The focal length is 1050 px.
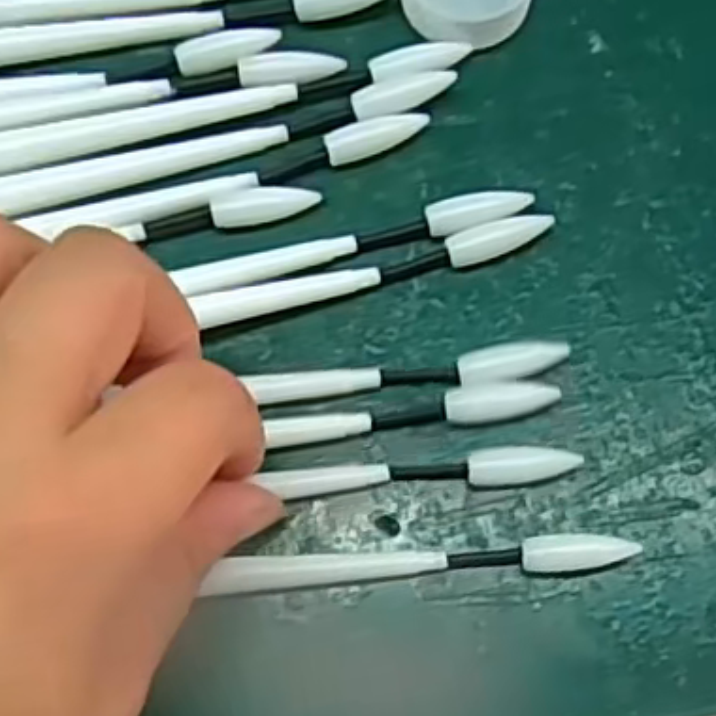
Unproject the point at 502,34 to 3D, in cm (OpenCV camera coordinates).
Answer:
(3.5, -7.7, 26.4)

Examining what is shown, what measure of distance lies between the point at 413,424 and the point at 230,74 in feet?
0.312

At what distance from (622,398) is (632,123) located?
70 millimetres

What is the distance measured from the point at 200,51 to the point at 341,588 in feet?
0.434

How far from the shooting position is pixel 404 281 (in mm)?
247

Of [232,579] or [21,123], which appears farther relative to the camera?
[21,123]

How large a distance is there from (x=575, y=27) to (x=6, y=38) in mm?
138

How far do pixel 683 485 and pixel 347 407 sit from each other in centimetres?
7.7

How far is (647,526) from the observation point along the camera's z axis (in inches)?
8.87

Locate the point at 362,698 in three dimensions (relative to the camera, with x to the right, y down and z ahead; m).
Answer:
(0.001, 0.072, 0.215)

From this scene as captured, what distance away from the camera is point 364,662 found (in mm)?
218

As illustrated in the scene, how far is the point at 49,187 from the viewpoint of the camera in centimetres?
25.2

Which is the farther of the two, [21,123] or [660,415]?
[21,123]

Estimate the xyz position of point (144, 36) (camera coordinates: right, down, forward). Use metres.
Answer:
(-0.051, -0.076, 0.267)

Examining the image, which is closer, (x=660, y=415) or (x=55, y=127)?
(x=660, y=415)

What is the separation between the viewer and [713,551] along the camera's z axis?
223 mm

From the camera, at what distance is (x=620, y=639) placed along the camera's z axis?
0.217 metres

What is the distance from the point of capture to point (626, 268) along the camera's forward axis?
0.809ft

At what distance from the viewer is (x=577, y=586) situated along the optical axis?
0.221 metres

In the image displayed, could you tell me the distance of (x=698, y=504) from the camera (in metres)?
0.226

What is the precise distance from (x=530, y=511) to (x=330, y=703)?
0.197 ft
